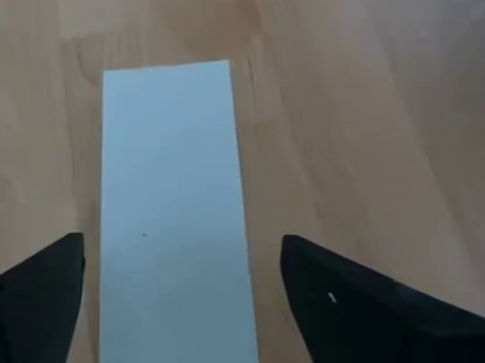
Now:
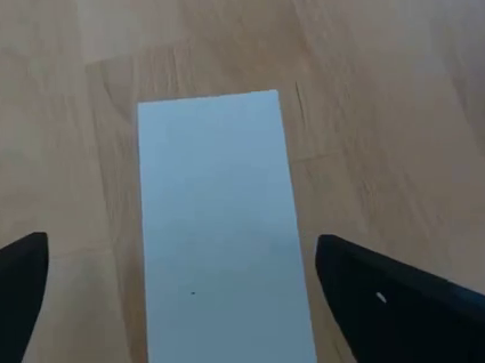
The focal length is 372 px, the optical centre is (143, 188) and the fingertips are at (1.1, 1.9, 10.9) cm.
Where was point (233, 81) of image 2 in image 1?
[190, 51]
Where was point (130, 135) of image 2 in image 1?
[95, 97]
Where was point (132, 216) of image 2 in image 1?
[94, 173]
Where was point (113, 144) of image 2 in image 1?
[80, 107]
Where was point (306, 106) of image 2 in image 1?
[255, 75]
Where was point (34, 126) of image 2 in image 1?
[11, 92]
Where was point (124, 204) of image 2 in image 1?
[88, 162]
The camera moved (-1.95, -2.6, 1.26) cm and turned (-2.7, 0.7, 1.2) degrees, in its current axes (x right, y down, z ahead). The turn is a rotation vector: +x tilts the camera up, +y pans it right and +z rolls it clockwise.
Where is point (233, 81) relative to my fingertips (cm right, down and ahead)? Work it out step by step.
Match in image 1: (190, 51)
Lens distortion: small
Corrected for the turn = (190, 51) rotated by (2.7, -0.7, -1.2) degrees = (183, 30)
Disparity in y = 30 - 81 = -51 px
Pixels from centre = 30 - 188 = -158 px
Depth = (focal length · move down - pixels from centre · move ahead) / disparity = (372 · (-2.6) - (-158) · 1.26) / (-51) = (-967.2 - (-199.08)) / (-51) = -768.12 / (-51) = 15.1 cm
Right of the camera = (x - centre x) · depth / focal length = (233 - 143) · 15.1 / 372 = 3.7 cm
Down from the camera = (y - centre y) · depth / focal length = (81 - 188) · 15.1 / 372 = -4.3 cm
Offset = (right, down, depth) - fingertips = (3.7, -4.3, 15.1) - (1.1, 1.9, 10.9) = (2.6, -6.2, 4.2) cm
Would the fingertips close on that exact spot? no
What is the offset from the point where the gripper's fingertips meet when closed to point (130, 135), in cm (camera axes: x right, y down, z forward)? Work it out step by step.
Match in image 1: (95, 97)
Lens distortion: small
Corrected for the turn = (95, 97) rotated by (2.7, -0.7, -1.2) degrees = (88, 79)
Disparity in y = 79 - 135 = -56 px
Pixels from centre = 79 - 188 = -109 px
Depth = (focal length · move down - pixels from centre · move ahead) / disparity = (372 · (-2.6) - (-109) · 1.26) / (-56) = (-967.2 - (-137.34)) / (-56) = -829.86 / (-56) = 14.8 cm
Right of the camera = (x - centre x) · depth / focal length = (130 - 143) · 14.8 / 372 = -0.5 cm
Down from the camera = (y - centre y) · depth / focal length = (135 - 188) · 14.8 / 372 = -2.1 cm
Offset = (right, down, depth) - fingertips = (-0.5, -2.1, 14.8) - (1.1, 1.9, 10.9) = (-1.6, -4.0, 3.9) cm
Would the fingertips close on that exact spot? no
